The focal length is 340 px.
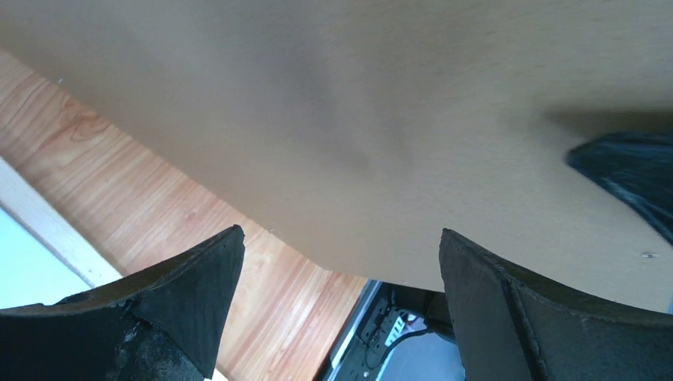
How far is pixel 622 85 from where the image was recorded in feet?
0.265

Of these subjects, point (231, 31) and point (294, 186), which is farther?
point (294, 186)

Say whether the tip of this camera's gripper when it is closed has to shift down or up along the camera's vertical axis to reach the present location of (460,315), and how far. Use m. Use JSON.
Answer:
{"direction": "down", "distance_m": 0.026}

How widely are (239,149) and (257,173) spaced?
0.027 meters

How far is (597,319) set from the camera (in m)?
0.059

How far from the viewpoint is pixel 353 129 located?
146 millimetres

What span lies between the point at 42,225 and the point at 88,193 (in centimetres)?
3.6

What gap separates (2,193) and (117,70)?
0.326ft

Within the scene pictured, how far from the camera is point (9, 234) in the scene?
8.03 inches

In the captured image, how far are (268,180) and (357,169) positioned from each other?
0.084 meters

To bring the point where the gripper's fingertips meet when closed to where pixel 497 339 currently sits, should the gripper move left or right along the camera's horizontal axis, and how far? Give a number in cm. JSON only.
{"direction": "right", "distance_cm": 4.4}

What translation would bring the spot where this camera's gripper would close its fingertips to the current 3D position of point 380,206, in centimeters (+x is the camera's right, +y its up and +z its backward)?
(2.3, 1.0, -4.4)

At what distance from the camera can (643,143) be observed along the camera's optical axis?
87mm

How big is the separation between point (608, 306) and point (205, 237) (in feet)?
0.954

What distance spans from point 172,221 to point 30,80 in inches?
4.99

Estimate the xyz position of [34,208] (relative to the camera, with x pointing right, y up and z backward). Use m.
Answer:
(-0.182, -0.009, -0.200)

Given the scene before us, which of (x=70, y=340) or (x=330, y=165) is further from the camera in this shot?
(x=330, y=165)

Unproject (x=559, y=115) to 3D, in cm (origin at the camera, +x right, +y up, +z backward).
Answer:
(5.9, 2.1, -9.3)

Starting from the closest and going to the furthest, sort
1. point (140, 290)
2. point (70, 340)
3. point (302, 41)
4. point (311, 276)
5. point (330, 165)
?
point (70, 340) < point (140, 290) < point (302, 41) < point (330, 165) < point (311, 276)

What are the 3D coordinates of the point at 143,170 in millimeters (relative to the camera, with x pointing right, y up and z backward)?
(-151, 18, -258)

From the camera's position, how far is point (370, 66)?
0.112m

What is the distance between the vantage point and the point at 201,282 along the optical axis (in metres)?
0.103

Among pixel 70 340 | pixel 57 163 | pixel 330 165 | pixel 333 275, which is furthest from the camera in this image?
pixel 333 275

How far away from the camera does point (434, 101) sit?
0.105 m

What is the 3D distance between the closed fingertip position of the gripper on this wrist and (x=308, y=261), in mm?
258

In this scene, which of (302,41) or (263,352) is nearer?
(302,41)

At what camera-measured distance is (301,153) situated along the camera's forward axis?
7.14 inches
